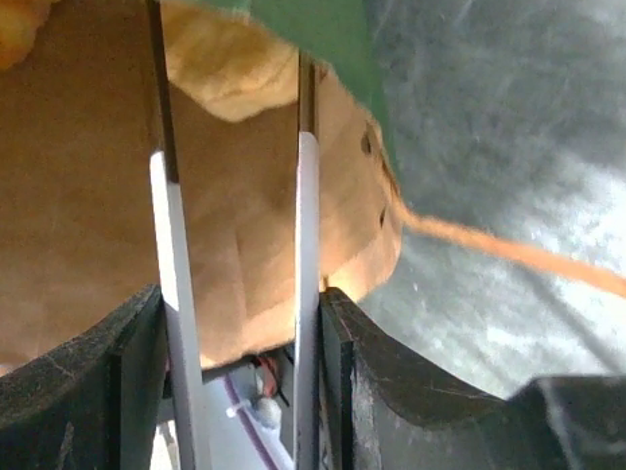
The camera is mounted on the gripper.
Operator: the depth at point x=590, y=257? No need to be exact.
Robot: 7 inches
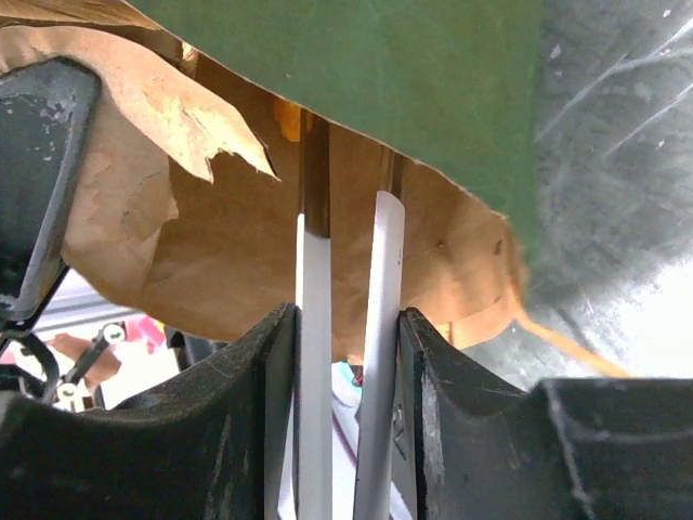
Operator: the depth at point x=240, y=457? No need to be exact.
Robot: 3 inches
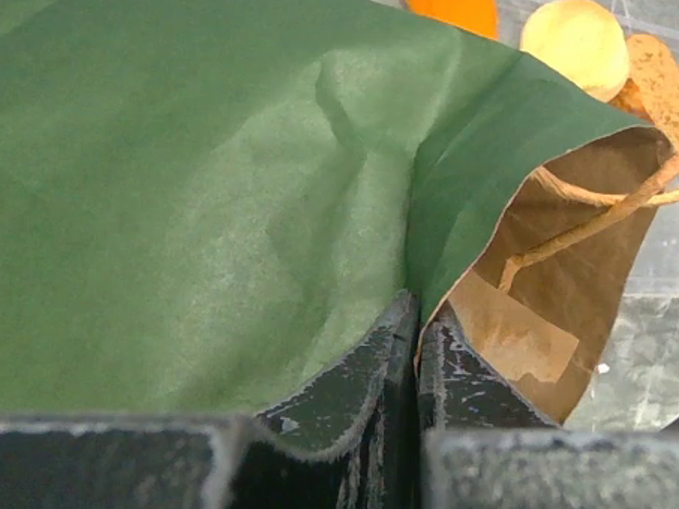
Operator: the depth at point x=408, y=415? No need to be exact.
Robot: 4 inches
